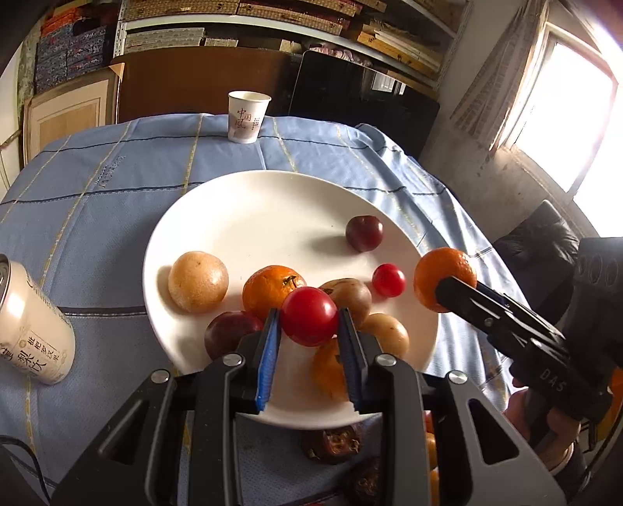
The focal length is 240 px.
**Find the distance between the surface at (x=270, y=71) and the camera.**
0.888 m from the camera.

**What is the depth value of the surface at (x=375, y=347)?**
Roughly 0.090 m from the viewpoint.

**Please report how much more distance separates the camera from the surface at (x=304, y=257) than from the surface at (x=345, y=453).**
About 0.118 m.

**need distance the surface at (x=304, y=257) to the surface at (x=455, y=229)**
Best guess: 0.301 m.

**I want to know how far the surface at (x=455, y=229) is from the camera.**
About 0.366 m.

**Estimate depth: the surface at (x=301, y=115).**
It's 1.054 m away.

